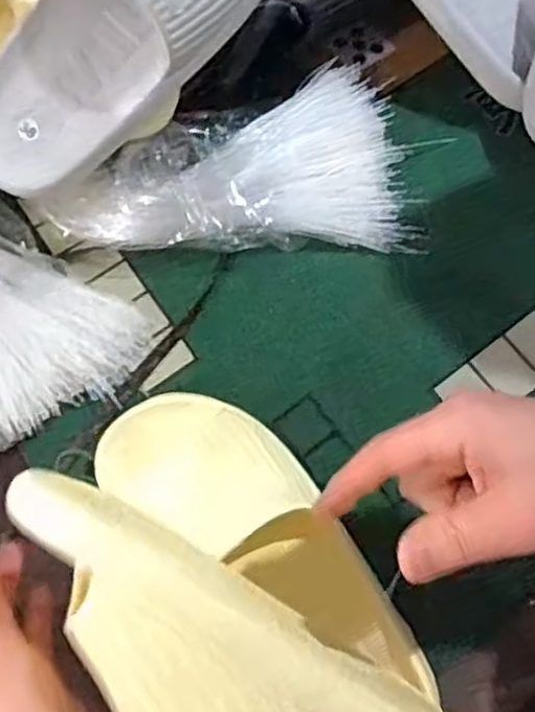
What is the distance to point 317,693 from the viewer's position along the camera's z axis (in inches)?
11.81

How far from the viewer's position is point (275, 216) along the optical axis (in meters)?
0.477

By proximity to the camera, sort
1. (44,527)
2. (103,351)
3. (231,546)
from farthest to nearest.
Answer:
(103,351)
(231,546)
(44,527)

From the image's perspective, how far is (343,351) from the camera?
47.9cm

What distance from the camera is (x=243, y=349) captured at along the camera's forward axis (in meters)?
0.484

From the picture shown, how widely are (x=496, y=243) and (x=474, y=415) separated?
0.221 m

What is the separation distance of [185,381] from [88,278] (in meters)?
0.102

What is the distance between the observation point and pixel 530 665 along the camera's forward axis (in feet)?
1.336

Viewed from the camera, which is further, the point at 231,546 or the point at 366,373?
the point at 366,373

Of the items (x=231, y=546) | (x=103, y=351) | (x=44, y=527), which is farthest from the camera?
(x=103, y=351)

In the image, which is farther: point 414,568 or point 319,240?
point 319,240

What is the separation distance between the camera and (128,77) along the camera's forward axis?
0.433 metres

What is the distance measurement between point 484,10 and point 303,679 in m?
0.463

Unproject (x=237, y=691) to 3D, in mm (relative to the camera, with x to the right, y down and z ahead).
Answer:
(-10, 123, 288)

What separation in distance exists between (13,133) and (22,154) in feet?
0.045

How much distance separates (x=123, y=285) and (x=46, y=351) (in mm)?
70

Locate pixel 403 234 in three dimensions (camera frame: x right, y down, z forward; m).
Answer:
(0.096, -0.086, 0.495)

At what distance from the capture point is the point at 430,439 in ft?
1.037

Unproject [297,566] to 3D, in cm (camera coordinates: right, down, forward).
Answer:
(1.8, 11.4, 41.8)

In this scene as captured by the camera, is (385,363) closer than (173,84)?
No

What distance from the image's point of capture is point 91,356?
1.551 feet

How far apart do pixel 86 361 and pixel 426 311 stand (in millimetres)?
226

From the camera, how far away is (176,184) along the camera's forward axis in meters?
0.487
